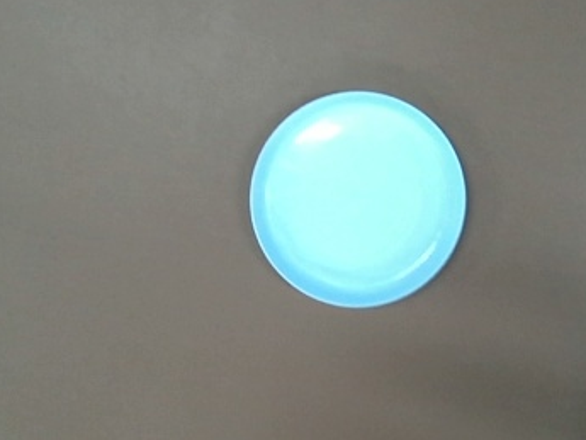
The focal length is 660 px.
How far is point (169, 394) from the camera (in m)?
0.632
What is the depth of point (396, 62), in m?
0.573
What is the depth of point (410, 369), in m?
0.606
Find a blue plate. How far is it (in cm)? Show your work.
Location: (357, 199)
Edges: (250, 200), (466, 200)
Span in the image = 466 - 250 = 216 px
Physical span ≈ 18.9 cm
Distance from the camera = focal length · physical span / span in the image = 660 · 18.9 / 216 = 57.7 cm
